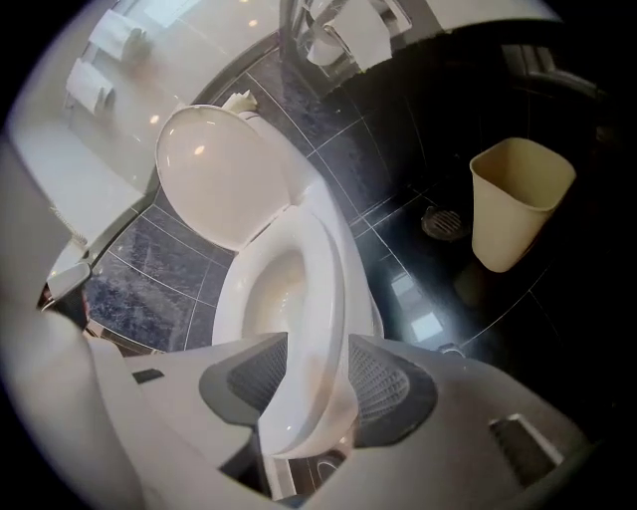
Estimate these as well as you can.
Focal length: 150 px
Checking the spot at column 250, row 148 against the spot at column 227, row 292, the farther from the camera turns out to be the spot at column 227, row 292.
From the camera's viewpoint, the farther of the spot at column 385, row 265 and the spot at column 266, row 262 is the spot at column 385, row 265.
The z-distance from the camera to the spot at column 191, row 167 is 30.2 cm.
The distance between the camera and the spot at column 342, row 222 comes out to 27.9 cm.
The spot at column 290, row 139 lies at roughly 47.4 cm from the camera.
